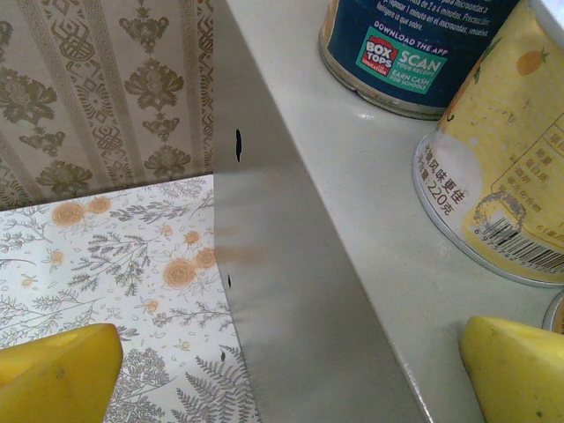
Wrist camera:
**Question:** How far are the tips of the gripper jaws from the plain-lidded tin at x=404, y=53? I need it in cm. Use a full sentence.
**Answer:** The distance separating the plain-lidded tin at x=404, y=53 from the fingertips is 10.7 centimetres.

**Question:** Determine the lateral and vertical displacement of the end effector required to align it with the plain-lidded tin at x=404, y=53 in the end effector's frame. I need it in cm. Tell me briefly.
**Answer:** Go 4.2 centimetres to the right and 7.0 centimetres up.

